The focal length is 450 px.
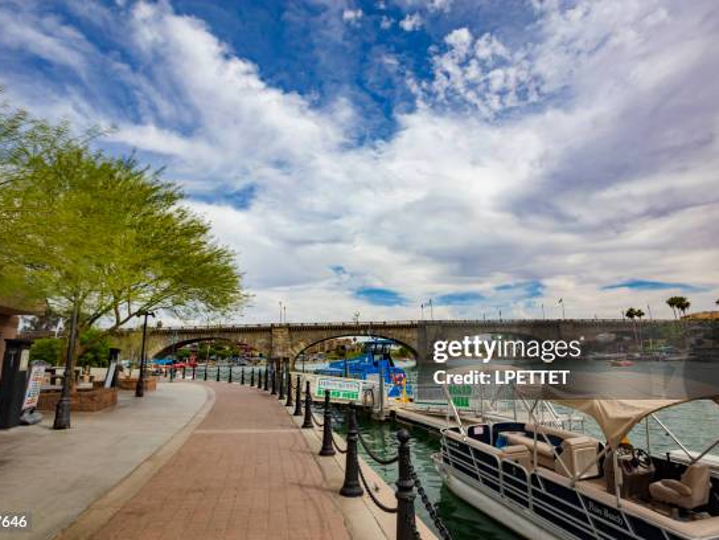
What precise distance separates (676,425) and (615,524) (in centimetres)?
2266

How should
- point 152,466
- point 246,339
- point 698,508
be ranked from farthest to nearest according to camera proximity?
point 246,339, point 152,466, point 698,508

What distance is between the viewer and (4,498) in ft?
19.7

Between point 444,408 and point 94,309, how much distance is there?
51.7 ft

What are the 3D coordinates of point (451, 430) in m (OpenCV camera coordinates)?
(2.41, 4.23, 11.81)

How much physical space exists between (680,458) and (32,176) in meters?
11.9

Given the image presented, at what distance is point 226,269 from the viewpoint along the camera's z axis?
20.1m

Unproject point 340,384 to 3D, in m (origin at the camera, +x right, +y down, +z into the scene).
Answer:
(-0.96, 5.62, 21.84)

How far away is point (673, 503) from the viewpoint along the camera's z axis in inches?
250

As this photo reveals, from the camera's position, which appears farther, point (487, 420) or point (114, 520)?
point (487, 420)

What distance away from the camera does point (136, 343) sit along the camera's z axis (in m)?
44.6

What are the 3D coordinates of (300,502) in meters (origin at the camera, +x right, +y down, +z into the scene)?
(-0.87, 3.39, 6.48)

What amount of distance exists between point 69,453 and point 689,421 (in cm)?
3013

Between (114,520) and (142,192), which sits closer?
(114,520)

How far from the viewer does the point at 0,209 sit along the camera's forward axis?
659 centimetres

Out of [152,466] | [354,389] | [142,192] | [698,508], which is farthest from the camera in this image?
[354,389]

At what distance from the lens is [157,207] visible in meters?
17.4

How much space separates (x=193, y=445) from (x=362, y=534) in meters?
6.46

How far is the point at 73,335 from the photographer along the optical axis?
12.0m

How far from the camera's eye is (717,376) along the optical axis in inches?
237

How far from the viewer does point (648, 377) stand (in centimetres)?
630

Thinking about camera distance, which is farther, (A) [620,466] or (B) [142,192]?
(B) [142,192]

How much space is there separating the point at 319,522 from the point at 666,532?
14.0 ft
